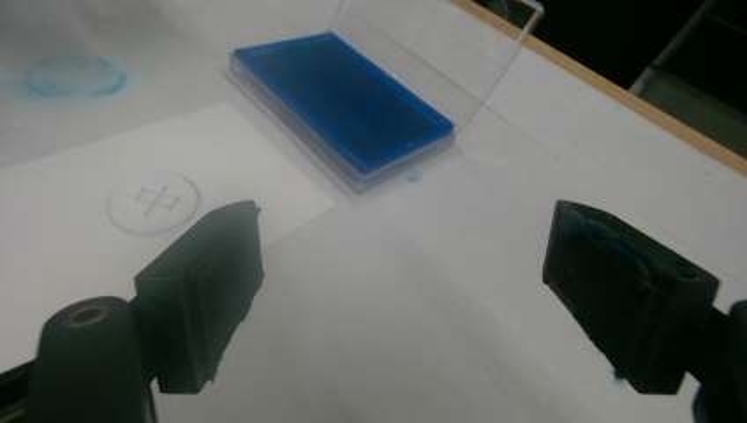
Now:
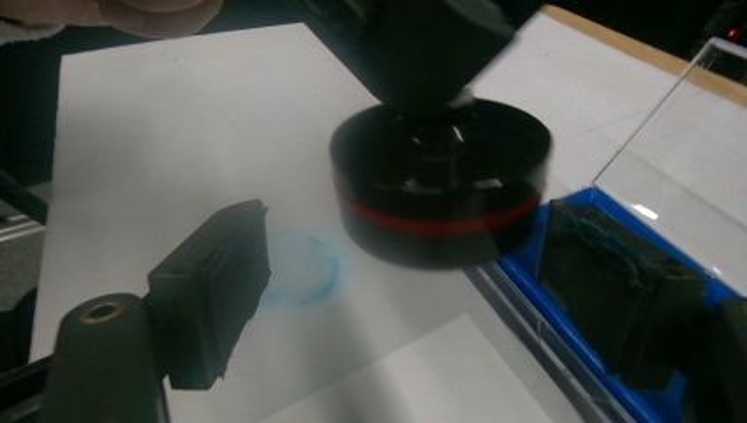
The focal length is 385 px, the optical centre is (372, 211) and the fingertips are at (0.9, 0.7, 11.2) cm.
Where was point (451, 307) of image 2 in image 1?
[210, 95]
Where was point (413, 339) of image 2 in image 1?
[182, 114]
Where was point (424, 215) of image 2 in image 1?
out of view
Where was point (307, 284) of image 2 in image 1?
[95, 86]
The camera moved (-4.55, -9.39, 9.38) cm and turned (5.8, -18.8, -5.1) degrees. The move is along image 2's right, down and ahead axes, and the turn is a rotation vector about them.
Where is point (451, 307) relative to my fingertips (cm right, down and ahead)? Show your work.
Same point in image 1: (210, 95)
Lens distortion: small
Without the rotation = (210, 95) rotated by (-5.8, 18.8, 5.1) degrees = (355, 136)
Disparity in y = 136 - 307 = -171 px
Pixels from centre = 136 - 211 = -75 px
Depth = (focal length * move down - pixels from centre * move ahead) / disparity = (385 * (-9.39) - (-75) * 9.38) / (-171) = (-3615.15 - (-703.5)) / (-171) = -2911.65 / (-171) = 17.0 cm
Right of the camera = (x - centre x) * depth / focal length = (451 - 372) * 17.0 / 385 = 3.5 cm
Down from the camera = (y - centre y) * depth / focal length = (307 - 211) * 17.0 / 385 = 4.2 cm
Offset = (right, down, depth) - fingertips = (3.5, 4.2, 17.0) - (0.9, 0.7, 11.2) = (2.6, 3.5, 5.8) cm
Between the fingers? no
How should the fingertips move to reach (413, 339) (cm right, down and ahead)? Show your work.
Same point in image 1: (182, 114)
Lens distortion: small
Without the rotation = (182, 114) rotated by (-5.8, 18.8, 5.1) degrees = (330, 152)
Disparity in y = 152 - 339 = -187 px
Pixels from centre = 152 - 211 = -59 px
Depth = (focal length * move down - pixels from centre * move ahead) / disparity = (385 * (-9.39) - (-59) * 9.38) / (-187) = (-3615.15 - (-553.42)) / (-187) = -3061.73 / (-187) = 16.4 cm
Right of the camera = (x - centre x) * depth / focal length = (413 - 372) * 16.4 / 385 = 1.7 cm
Down from the camera = (y - centre y) * depth / focal length = (339 - 211) * 16.4 / 385 = 5.5 cm
Offset = (right, down, depth) - fingertips = (1.7, 5.5, 16.4) - (0.9, 0.7, 11.2) = (0.8, 4.8, 5.2) cm
Between the fingers? no
